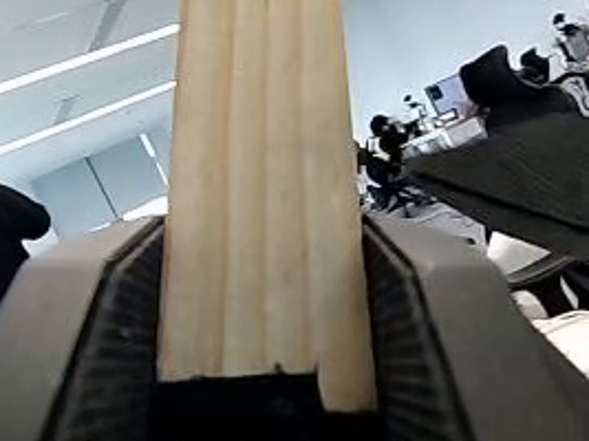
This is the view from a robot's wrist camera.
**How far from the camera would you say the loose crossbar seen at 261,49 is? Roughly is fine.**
4 inches

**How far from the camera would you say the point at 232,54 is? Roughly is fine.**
4 inches

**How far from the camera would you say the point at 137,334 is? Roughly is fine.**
3 inches

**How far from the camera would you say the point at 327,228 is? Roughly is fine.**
4 inches

